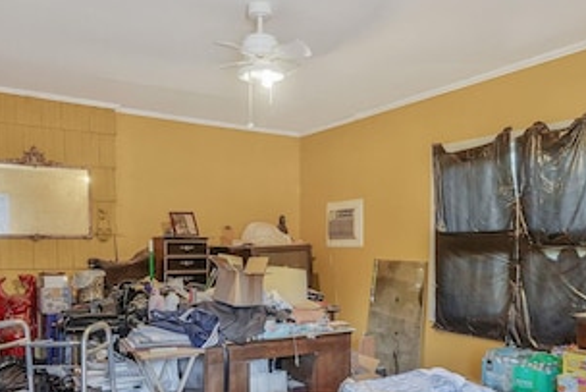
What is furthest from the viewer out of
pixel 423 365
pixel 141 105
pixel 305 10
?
pixel 141 105

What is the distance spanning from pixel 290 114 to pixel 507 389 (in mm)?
3539

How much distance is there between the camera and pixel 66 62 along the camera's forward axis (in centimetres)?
439

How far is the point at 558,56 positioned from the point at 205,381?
127 inches

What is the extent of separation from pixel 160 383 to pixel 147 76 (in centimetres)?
268

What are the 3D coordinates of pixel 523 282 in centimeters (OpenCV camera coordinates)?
(173, 66, 393)

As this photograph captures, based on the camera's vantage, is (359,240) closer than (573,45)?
No

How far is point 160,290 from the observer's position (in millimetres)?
3591

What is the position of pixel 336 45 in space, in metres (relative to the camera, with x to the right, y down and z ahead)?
(0.31, -1.01, 3.86)

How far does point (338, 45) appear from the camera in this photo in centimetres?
386

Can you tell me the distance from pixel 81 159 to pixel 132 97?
776mm

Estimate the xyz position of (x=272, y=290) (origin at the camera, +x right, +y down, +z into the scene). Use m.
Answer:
(-0.12, 0.62, 3.50)

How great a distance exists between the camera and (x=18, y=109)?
5241mm

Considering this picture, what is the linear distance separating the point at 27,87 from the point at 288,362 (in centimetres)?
350

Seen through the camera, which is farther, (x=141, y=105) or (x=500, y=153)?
(x=141, y=105)

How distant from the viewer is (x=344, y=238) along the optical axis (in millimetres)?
5949

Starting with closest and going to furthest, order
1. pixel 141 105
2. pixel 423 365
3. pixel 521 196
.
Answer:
pixel 521 196 → pixel 423 365 → pixel 141 105

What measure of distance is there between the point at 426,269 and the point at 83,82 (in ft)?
11.2

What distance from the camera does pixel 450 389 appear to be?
217 cm

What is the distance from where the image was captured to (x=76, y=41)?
12.9ft

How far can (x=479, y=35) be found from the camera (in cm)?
363

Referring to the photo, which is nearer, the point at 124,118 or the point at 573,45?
the point at 573,45

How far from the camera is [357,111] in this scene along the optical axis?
576cm
